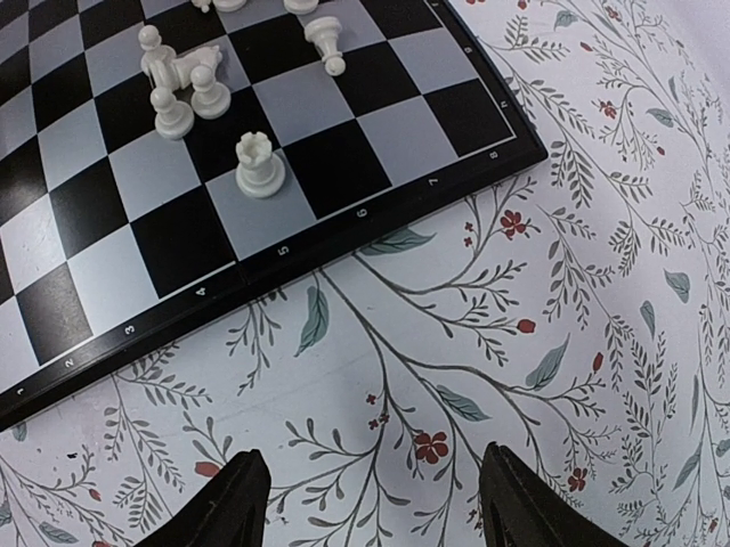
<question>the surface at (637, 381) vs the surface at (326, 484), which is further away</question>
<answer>The surface at (637, 381)</answer>
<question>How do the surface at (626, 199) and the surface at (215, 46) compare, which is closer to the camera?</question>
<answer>The surface at (215, 46)</answer>
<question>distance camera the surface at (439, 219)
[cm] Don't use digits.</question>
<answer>Sixteen centimetres</answer>
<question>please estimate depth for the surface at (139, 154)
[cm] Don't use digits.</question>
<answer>Thirteen centimetres</answer>
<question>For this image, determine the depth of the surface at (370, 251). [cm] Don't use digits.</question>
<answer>Sixteen centimetres</answer>
